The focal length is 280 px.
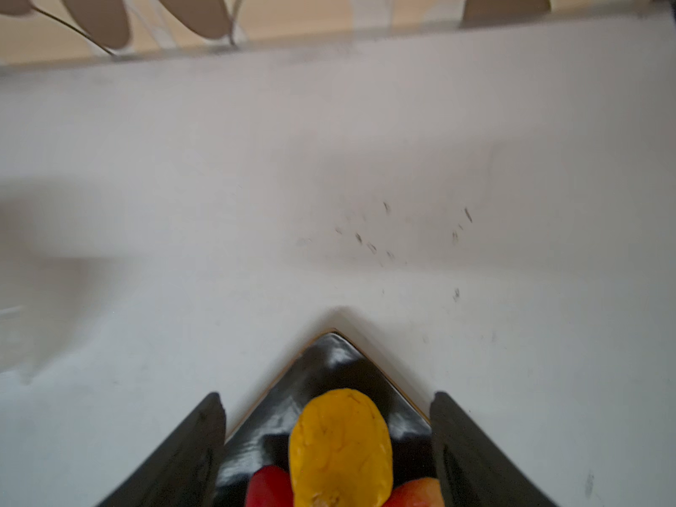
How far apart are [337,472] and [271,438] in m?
0.080

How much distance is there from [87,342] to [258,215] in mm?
185

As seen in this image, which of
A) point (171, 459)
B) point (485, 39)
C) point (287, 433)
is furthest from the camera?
point (485, 39)

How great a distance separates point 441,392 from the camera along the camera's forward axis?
0.099m

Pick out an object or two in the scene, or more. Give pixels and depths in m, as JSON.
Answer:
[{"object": "orange fruit", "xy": [339, 443], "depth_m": 0.156}]

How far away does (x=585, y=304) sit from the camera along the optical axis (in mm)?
235

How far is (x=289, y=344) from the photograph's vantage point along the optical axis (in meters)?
0.237

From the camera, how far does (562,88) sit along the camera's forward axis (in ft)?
0.946

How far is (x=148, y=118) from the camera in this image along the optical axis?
1.005 ft

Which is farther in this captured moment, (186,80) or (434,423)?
(186,80)

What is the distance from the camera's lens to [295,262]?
0.836 feet

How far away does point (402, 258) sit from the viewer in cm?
25.1

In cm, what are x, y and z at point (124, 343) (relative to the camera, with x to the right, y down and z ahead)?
(-18.9, 7.4, 24.4)

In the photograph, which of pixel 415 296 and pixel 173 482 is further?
pixel 415 296

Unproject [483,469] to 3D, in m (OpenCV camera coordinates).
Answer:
(0.032, 0.045, 0.066)

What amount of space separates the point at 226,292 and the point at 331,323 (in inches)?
3.87

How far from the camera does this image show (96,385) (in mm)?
236

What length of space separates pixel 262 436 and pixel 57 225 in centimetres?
28.6
